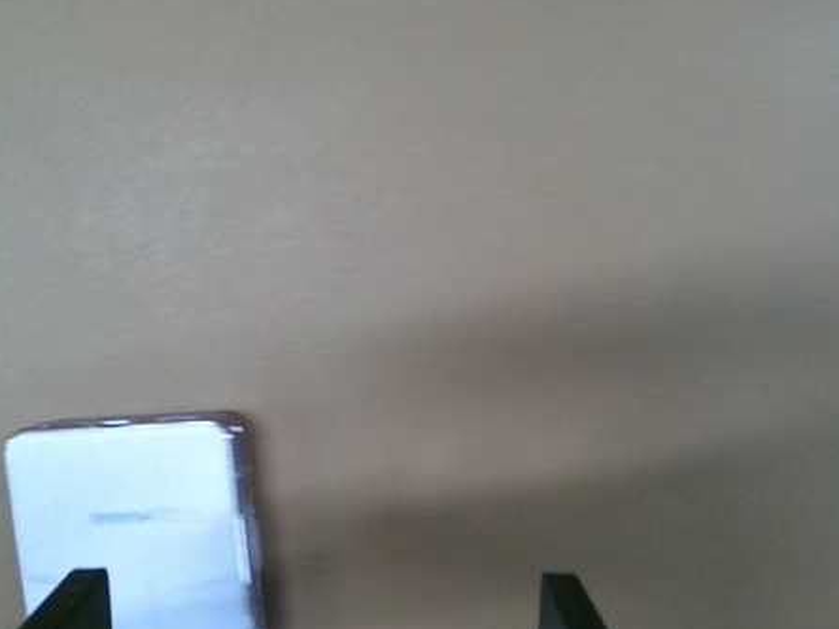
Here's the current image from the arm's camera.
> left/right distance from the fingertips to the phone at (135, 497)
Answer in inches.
Left: 2.5 in
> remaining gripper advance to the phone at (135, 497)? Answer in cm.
Around 6.0 cm
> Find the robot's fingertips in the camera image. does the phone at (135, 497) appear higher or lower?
Higher
